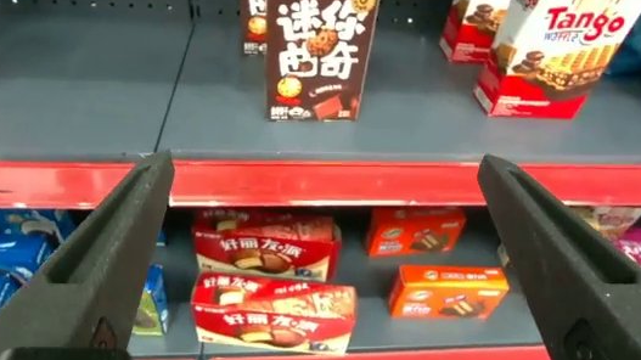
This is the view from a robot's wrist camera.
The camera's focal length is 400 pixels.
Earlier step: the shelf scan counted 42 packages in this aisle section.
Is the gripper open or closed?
Open

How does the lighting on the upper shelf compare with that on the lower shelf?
The upper shelf is brighter, while the back of the lower shelf is in shadow.

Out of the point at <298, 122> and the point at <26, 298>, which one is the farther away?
The point at <298, 122>.

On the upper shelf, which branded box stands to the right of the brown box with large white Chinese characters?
The Tango waffle box

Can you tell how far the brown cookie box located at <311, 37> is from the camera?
0.340 metres.

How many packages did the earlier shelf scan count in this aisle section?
The earlier shelf scan counted 42 packages.

